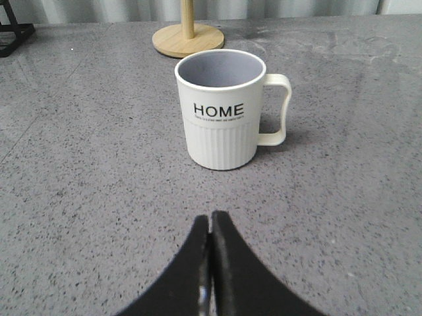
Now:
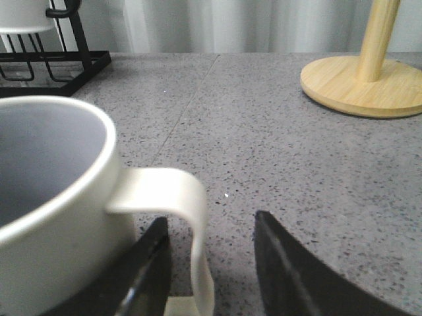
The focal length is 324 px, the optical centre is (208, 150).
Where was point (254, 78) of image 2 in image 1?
[130, 39]
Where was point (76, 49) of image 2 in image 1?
[9, 23]
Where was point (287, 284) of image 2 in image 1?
on the gripper
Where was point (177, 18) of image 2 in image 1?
out of view
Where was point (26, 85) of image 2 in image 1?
out of view
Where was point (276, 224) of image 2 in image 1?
on the gripper
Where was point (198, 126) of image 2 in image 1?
[89, 67]
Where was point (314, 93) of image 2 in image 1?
[156, 47]
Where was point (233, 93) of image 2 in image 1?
[115, 48]
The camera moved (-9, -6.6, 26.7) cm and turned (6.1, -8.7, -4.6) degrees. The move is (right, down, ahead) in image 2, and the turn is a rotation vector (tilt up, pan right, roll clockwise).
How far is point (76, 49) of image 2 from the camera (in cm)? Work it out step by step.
In image 1: (9, 23)
Lens distortion: small
Corrected for the turn = (9, 23) rotated by (-6.1, 8.7, 4.6) degrees = (85, 57)
Shift in x = 85 - 76 = 9 px, too small to triangulate
Depth by eye ~ 46.3 cm
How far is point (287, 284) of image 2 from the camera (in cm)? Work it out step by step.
In image 1: it moves with the camera, so can't triangulate
Depth by eye ~ 7.3 cm
